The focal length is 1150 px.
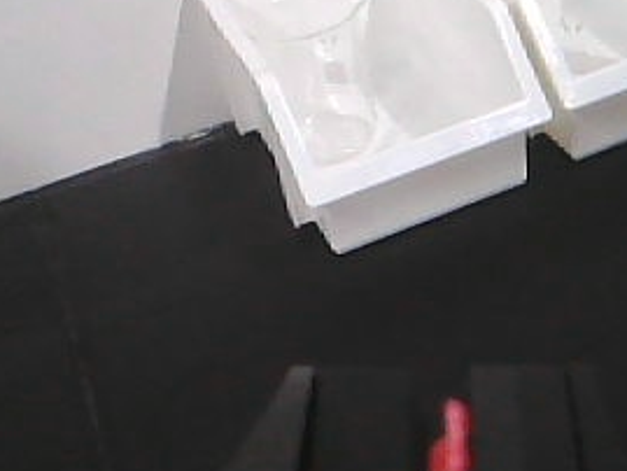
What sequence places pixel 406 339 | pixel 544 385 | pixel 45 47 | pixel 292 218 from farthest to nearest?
pixel 45 47
pixel 292 218
pixel 406 339
pixel 544 385

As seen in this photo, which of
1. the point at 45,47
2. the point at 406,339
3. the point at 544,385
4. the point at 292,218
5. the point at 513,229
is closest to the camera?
the point at 544,385

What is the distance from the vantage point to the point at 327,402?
0.357 ft

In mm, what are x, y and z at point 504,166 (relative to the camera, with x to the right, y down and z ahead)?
(115, -41, 683)

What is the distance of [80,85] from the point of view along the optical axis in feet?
2.628

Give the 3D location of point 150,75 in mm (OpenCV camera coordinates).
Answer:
(-113, -112, 815)

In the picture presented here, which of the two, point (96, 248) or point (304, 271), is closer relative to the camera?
point (304, 271)

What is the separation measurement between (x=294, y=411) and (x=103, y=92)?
725 mm

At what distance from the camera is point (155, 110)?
2.718ft

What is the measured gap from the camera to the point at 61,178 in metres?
0.829

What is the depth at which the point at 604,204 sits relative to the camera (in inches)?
26.10

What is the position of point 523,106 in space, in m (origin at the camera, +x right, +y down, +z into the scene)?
(0.120, -0.074, 0.649)

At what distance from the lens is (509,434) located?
10.1cm

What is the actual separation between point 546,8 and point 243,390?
15.09 inches

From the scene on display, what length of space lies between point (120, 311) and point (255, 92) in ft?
0.487

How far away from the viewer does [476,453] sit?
98 mm

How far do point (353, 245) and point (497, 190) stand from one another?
96 millimetres

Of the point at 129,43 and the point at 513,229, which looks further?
the point at 129,43

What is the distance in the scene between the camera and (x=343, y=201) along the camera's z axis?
652mm

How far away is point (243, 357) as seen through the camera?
24.71 inches

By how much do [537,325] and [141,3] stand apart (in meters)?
0.364

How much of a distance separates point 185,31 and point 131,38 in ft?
0.120
